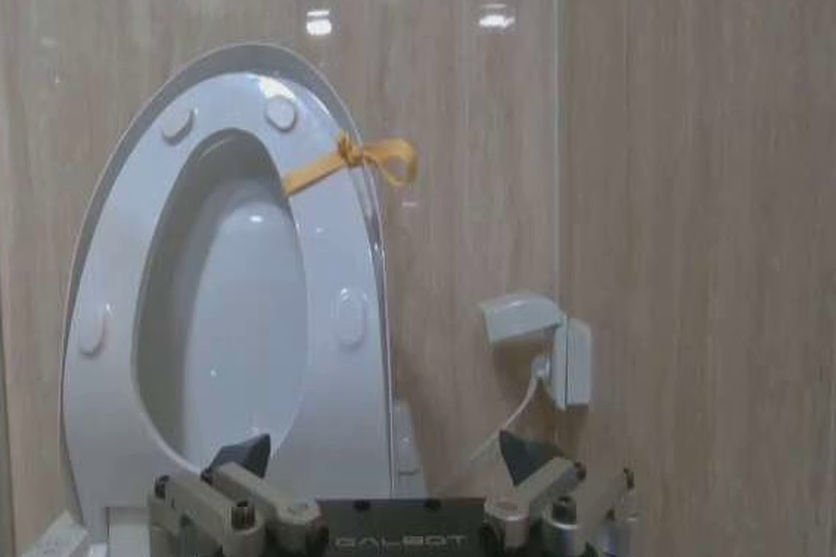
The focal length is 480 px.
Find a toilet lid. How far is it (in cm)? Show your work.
Pixel: (224, 313)
Edges: (70, 295), (382, 279)
Apparent span = sqrt((382 - 70)**2 + (295 - 279)**2) = 312 px
Actual span ~ 34.0 cm
Depth = focal length * actual span / apparent span = 480 * 34.0 / 312 = 52.3 cm
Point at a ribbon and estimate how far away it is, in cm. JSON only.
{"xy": [382, 153], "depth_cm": 47.5}
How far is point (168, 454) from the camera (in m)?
0.498
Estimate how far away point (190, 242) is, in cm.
54.3
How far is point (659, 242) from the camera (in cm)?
49.8
